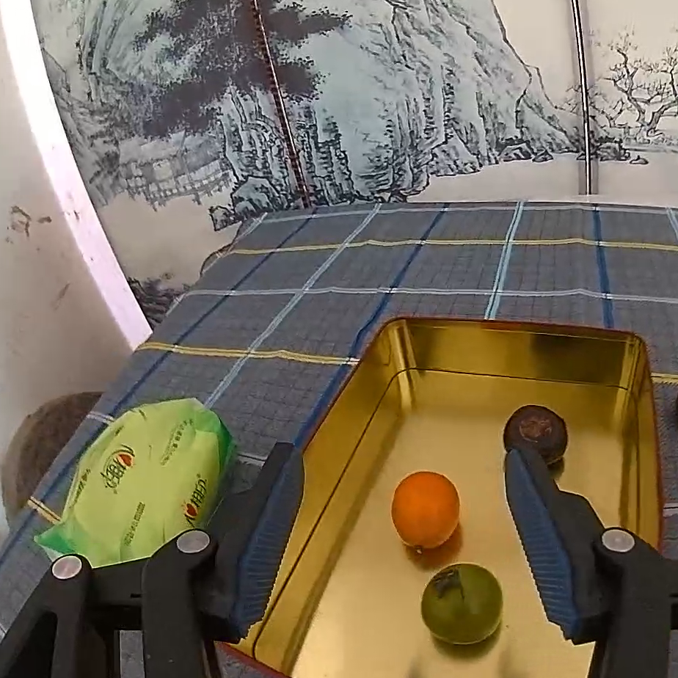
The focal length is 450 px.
**What distance separates the painted landscape screen near 370,59 from the camera, in centimeters? Just the number.**
61.2

**Find the distance between the green plastic packet near 149,478 and the orange fruit near 425,507. Give it in centimeters. Just the number.**
16.2

**i need the depth for the dark brown fruit near 534,430
Give it in centimeters. Just the number.**
24.6

**Is it the orange fruit near 425,507 or the green fruit near 462,602 that's closer to the camera?**
green fruit

